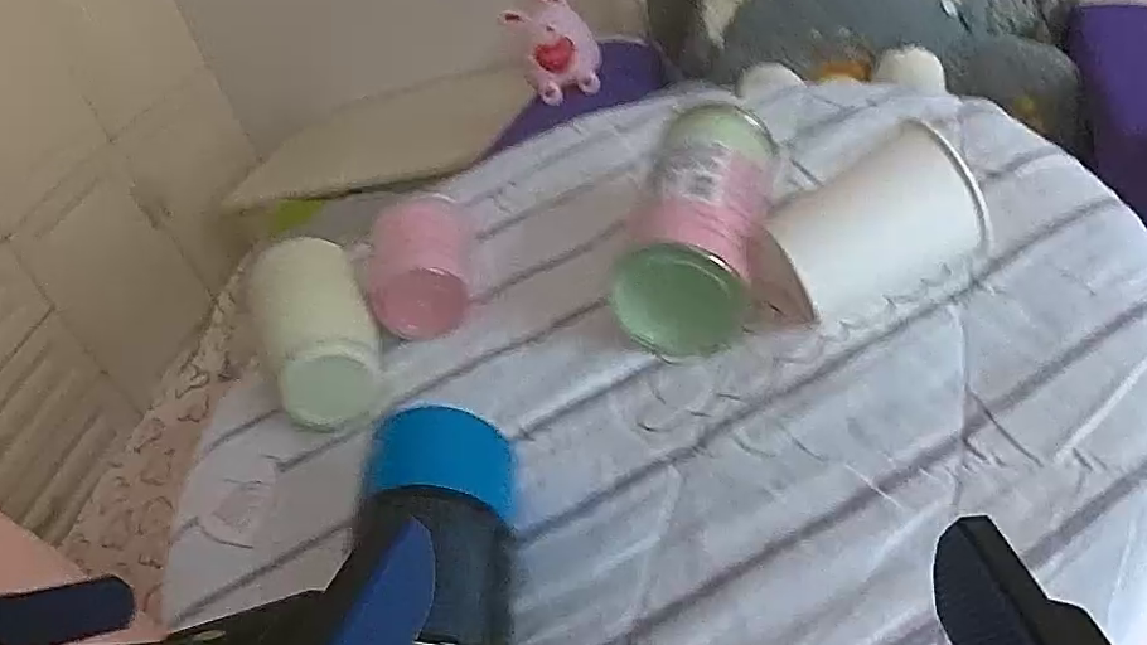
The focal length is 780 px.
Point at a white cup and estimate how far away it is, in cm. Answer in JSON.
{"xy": [852, 242], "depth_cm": 32.9}
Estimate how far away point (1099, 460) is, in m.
0.255
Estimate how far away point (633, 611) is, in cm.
27.0
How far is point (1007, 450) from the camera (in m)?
0.272
